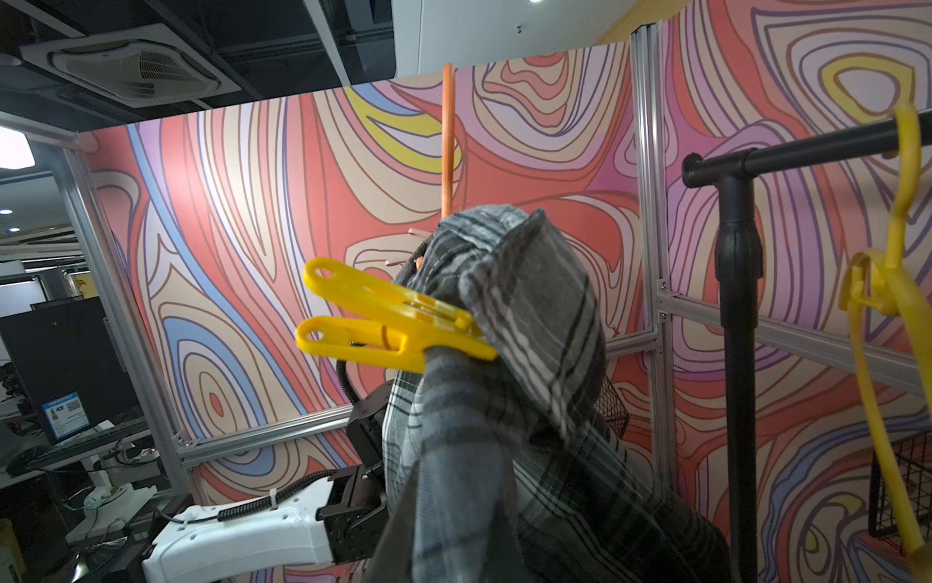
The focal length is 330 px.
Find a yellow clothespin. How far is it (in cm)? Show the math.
Pixel: (412, 322)
Edges: (391, 368), (405, 287)
Apparent size = √((405 - 391)² + (368 - 287)²) = 82 px
True size ≈ 2.3 cm
Depth = focal length · true size / apparent size = 330 · 2.3 / 82 = 9.3 cm
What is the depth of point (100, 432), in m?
0.701
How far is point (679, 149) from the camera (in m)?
0.604
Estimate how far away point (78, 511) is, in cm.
97.8
